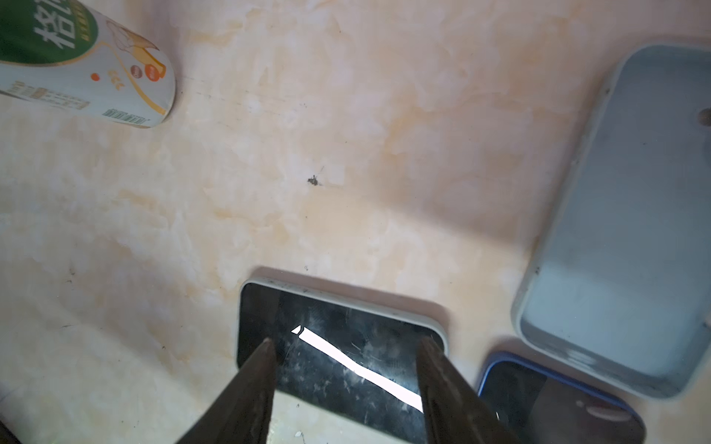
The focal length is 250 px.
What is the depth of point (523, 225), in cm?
14.1
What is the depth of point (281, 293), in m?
0.180
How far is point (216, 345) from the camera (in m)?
0.212
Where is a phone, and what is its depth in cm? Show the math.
Position in the image: (346, 344)
Edges: (322, 407), (349, 299)
Span in pixels = sqrt((349 - 322)**2 + (407 - 299)**2) = 111 px
True span ~ 7.7 cm
Depth = focal length * true span / span in pixels = 250 * 7.7 / 111 = 17.3 cm
